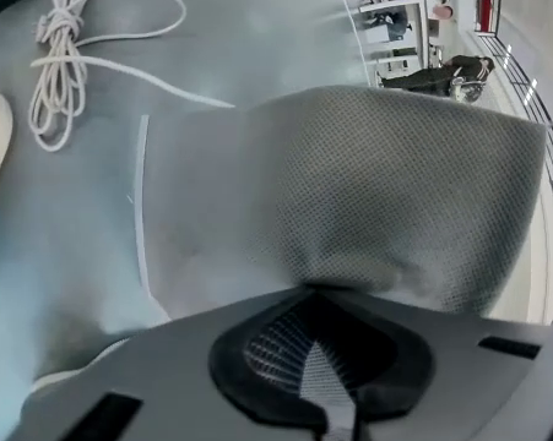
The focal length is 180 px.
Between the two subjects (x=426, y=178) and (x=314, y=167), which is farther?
(x=314, y=167)

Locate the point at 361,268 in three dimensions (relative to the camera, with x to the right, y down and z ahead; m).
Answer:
(0.045, 0.027, 0.093)

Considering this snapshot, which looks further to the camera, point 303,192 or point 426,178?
point 303,192

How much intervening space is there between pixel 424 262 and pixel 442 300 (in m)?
0.03

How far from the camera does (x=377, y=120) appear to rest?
0.07m

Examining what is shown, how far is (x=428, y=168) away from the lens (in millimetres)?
67

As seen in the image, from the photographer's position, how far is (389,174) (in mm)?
77

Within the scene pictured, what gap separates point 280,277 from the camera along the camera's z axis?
116 millimetres

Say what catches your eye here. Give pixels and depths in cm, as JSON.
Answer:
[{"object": "grey dust bag", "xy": [413, 196], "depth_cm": 7.2}]

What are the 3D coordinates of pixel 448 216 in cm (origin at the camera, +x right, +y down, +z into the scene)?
(8.0, 0.0, 6.5)

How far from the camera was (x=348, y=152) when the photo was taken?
0.09m

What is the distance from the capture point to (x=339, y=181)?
0.293ft

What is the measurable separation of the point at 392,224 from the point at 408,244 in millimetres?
14

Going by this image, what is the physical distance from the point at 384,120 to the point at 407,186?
3.6 cm

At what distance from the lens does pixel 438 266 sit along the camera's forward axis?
7.3 centimetres

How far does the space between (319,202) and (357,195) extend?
2.0 cm

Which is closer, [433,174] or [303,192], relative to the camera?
[433,174]

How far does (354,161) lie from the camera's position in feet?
0.28
